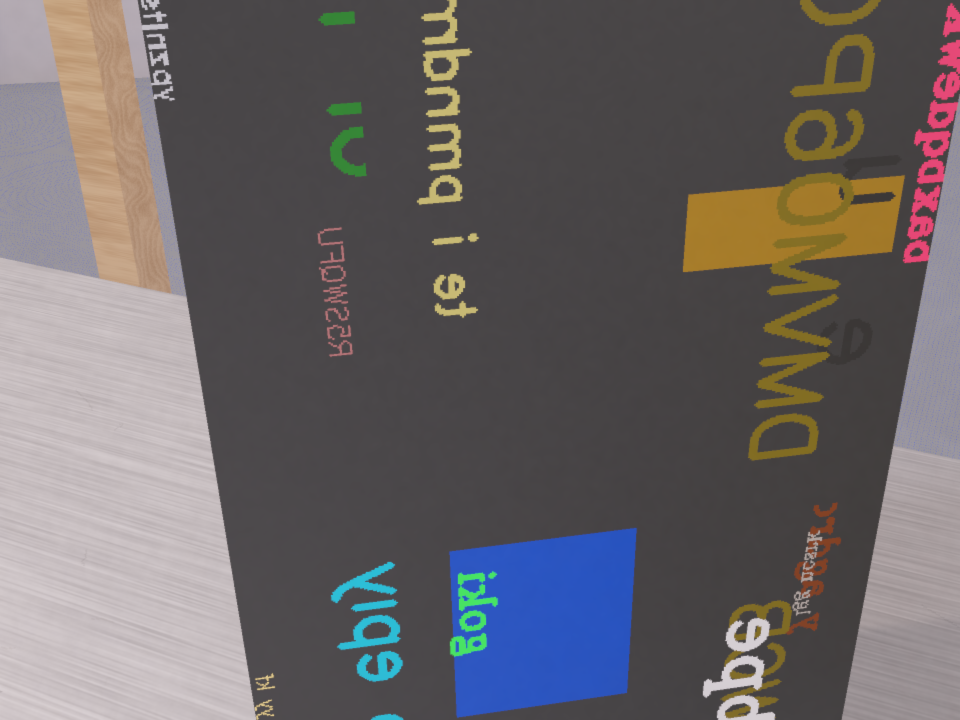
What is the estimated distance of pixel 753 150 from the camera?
0.462 feet

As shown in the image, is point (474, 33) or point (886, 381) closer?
point (474, 33)

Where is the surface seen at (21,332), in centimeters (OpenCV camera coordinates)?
(-15.5, -0.9, 41.0)

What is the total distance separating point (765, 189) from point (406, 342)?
0.047 meters

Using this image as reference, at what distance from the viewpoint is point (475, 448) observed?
6.13 inches

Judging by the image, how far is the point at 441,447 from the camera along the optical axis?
15.5cm

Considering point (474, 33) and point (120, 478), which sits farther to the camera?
point (120, 478)

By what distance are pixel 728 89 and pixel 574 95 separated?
0.059 feet

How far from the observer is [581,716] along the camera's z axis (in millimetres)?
184

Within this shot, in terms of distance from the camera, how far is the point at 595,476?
161mm

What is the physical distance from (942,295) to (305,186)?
7.525 ft

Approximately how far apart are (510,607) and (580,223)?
59mm

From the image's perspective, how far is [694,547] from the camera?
0.560ft

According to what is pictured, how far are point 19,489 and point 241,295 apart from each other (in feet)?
0.730

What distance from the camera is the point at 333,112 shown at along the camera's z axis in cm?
13.0

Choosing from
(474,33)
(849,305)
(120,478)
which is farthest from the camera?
(120,478)

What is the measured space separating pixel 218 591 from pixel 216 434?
15.8 cm

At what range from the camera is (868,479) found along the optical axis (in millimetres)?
170

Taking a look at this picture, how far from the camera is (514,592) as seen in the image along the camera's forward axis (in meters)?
0.169

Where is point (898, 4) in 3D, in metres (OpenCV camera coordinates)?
(0.047, -0.040, 0.135)

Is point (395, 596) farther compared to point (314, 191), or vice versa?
point (395, 596)

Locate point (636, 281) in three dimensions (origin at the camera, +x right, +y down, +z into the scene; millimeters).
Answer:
(19, -10, 147)

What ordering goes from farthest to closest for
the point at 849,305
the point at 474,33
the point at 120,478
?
1. the point at 120,478
2. the point at 849,305
3. the point at 474,33
